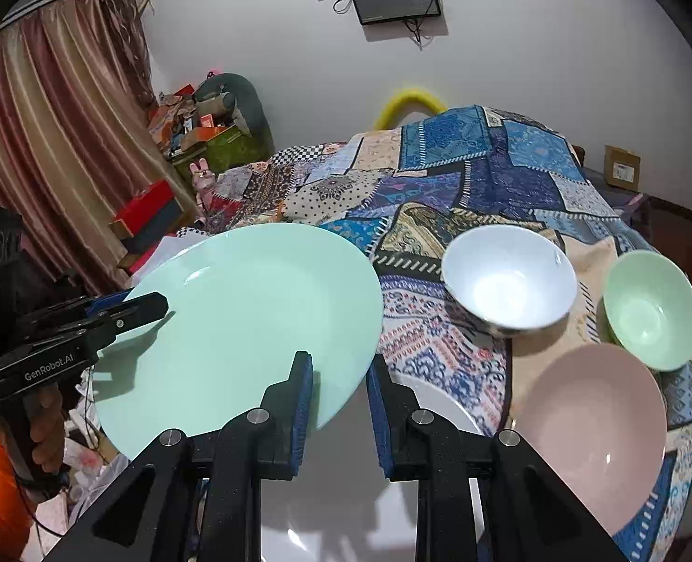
### Need to know if the spot at pixel <410, 484> is further from the camera than the white bowl at <509, 280>. Return a boolean.
false

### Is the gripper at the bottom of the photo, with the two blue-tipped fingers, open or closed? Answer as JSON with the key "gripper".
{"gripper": "open"}

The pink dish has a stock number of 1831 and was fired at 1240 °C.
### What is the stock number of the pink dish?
Stock number 1831

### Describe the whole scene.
Several plates and bowls in white, green and pink sit on or above a patchwork cloth with blue, brown and cream patterns. A black device marked GenRobot.AI reaches in from the left, next to a large pale green dish. Striped curtains, a pile of clutter and a plain pale wall are in the background.

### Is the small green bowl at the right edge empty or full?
The small green bowl is empty.

